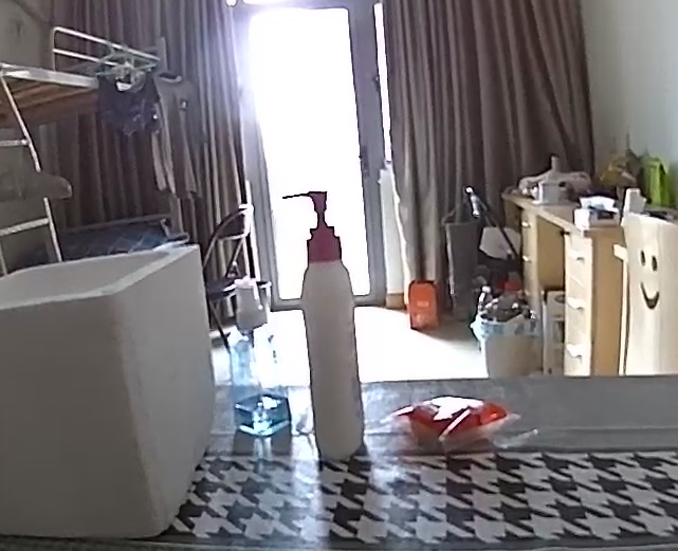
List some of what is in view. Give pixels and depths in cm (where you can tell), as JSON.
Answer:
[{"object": "white foam box", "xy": [66, 398], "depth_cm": 36.3}, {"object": "houndstooth tablecloth", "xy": [563, 493], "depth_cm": 40.0}, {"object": "small glass dish", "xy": [263, 414]}, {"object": "red packet", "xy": [452, 421], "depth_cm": 48.5}, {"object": "pump bottle", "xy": [332, 345], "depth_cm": 46.3}]

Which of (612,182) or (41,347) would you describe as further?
(612,182)

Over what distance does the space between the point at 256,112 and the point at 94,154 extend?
3.543ft

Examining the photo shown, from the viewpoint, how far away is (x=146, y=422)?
0.37 meters

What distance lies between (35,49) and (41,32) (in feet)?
0.48

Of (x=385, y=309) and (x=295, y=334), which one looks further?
(x=385, y=309)

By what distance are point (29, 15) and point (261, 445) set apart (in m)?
4.19

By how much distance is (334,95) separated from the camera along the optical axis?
13.052ft

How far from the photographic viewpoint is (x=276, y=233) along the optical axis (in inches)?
162.00

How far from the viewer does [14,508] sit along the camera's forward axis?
383 millimetres

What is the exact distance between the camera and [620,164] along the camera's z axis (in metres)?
2.78

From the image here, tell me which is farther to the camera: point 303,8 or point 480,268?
point 303,8

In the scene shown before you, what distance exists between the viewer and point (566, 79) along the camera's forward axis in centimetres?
360.5

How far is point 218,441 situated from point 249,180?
3527mm

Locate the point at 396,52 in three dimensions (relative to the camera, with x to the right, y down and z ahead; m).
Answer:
(0.328, -1.347, 3.719)

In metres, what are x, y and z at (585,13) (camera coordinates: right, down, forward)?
(1.397, -1.598, 3.405)

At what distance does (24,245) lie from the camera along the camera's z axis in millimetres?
3460

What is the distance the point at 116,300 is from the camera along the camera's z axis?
0.35 meters
